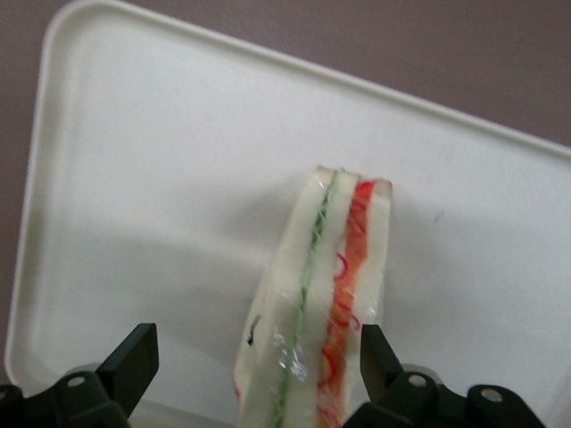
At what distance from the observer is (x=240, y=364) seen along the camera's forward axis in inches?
6.54

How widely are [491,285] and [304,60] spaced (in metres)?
0.186

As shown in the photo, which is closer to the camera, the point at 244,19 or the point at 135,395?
the point at 135,395

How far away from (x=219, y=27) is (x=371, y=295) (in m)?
0.169

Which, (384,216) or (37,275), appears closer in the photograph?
(384,216)

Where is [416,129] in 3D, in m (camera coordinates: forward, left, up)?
(0.206, -0.077, 0.053)

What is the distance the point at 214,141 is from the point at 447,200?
148 millimetres

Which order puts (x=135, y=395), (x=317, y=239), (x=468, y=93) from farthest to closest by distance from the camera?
(x=468, y=93) > (x=317, y=239) > (x=135, y=395)

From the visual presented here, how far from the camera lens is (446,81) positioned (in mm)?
200

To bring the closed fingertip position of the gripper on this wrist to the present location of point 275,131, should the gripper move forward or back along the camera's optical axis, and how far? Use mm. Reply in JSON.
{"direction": "forward", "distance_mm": 45}

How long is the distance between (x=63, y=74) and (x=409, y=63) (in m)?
0.203

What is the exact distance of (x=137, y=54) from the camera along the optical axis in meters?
0.200

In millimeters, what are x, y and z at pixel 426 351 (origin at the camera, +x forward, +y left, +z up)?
(239, -96, -92)

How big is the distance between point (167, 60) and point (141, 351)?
16.0 cm

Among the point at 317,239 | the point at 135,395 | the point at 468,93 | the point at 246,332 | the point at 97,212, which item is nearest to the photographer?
the point at 135,395

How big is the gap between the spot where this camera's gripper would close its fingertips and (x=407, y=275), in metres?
0.111

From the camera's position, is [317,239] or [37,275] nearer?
[317,239]

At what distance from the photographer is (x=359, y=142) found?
20.8 centimetres

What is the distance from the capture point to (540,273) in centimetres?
22.4

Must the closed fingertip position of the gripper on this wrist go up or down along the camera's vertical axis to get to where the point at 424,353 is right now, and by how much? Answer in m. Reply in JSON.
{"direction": "down", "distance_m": 0.041}

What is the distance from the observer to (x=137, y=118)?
0.208 meters

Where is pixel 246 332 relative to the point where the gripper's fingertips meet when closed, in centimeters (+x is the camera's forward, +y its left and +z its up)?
(1.7, 0.9, -0.7)

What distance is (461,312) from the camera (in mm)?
231

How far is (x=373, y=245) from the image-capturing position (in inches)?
6.23

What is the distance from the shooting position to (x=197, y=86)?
20.4 cm

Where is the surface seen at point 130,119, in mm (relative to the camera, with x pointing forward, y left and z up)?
(209, 95, 60)

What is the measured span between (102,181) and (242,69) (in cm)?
11.2
